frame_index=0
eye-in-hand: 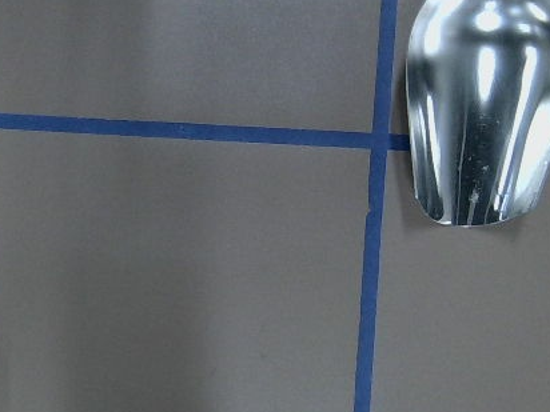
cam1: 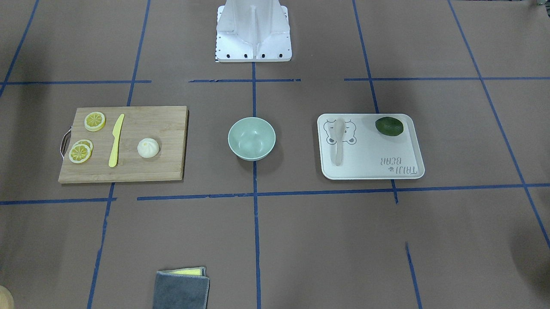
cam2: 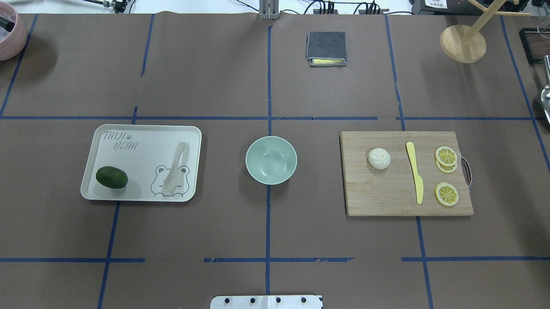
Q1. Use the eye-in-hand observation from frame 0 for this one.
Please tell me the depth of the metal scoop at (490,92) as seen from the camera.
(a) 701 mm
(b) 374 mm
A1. b

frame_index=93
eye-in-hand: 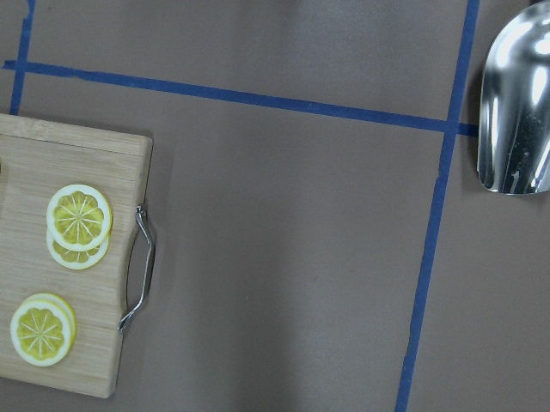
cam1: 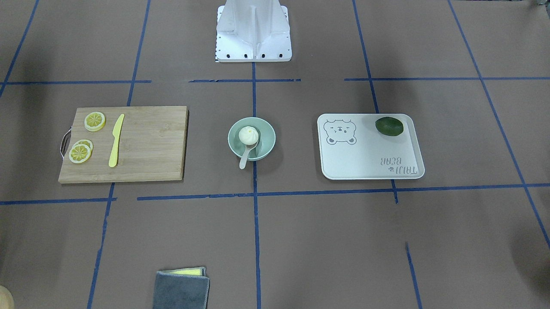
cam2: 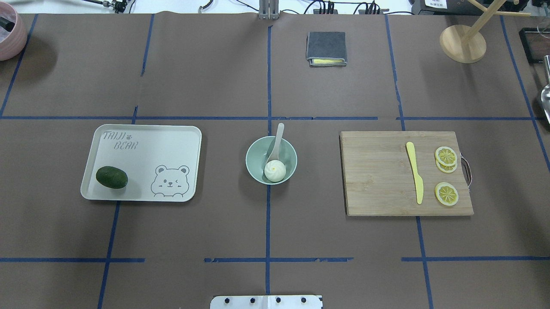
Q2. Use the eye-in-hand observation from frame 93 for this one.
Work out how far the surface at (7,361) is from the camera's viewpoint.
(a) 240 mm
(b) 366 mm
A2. b

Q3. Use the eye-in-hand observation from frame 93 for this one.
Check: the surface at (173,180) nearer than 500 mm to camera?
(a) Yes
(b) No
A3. a

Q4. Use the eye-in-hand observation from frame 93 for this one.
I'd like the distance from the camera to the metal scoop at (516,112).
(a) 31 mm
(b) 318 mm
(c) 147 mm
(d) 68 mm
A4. b

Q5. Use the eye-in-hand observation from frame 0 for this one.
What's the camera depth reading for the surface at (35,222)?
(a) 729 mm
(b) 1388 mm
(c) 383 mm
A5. c

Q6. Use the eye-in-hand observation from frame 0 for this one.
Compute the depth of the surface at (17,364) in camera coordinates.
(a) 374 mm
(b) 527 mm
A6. a

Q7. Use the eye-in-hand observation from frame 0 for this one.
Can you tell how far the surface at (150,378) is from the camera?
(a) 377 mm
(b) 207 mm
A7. a

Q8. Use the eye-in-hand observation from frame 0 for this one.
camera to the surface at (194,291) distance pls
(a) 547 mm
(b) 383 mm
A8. b

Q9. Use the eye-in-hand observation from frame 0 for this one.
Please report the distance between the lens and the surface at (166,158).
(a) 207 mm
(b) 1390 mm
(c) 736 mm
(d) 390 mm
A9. d

